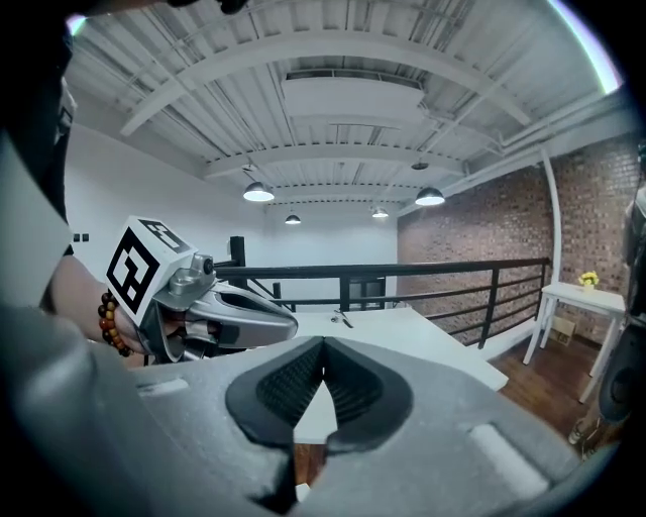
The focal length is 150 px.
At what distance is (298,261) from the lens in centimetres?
635.1

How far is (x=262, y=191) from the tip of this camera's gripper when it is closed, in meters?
2.600

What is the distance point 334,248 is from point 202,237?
4.651 metres

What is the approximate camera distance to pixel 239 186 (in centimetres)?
398.9

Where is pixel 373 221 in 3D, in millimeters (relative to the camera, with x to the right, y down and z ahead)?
(2053, -1539, 6166)

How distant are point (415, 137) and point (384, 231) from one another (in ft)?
14.448

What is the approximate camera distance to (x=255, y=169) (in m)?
2.234

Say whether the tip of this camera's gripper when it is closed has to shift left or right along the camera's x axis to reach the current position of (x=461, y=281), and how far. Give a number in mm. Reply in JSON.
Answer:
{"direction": "right", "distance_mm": 3188}

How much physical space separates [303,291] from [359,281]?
2.493m

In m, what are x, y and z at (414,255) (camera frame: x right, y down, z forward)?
(3.217, -0.079, 5.054)

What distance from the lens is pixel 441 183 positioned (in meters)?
3.354

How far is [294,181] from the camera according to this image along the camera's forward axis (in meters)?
4.077

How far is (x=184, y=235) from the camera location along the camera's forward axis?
7.620 feet

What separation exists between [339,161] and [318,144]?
500mm

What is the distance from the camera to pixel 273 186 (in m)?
4.326

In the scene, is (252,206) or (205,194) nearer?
(205,194)

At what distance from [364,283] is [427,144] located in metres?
5.388

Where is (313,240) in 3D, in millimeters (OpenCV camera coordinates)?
(-489, -719, 6272)

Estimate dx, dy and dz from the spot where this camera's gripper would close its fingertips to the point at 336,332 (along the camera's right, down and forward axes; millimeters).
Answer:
(55, 258, 492)

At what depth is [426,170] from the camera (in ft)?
10.112

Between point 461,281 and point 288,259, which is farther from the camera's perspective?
point 288,259

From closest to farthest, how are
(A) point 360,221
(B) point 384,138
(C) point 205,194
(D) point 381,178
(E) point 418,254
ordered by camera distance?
(B) point 384,138
(C) point 205,194
(D) point 381,178
(E) point 418,254
(A) point 360,221

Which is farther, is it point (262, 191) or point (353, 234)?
point (353, 234)

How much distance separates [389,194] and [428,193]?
2408mm

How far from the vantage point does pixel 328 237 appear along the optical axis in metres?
6.251

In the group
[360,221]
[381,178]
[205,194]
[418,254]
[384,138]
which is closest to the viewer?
[384,138]

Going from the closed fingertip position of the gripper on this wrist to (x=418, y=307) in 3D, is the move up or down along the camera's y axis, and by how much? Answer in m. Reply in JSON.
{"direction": "down", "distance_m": 1.658}
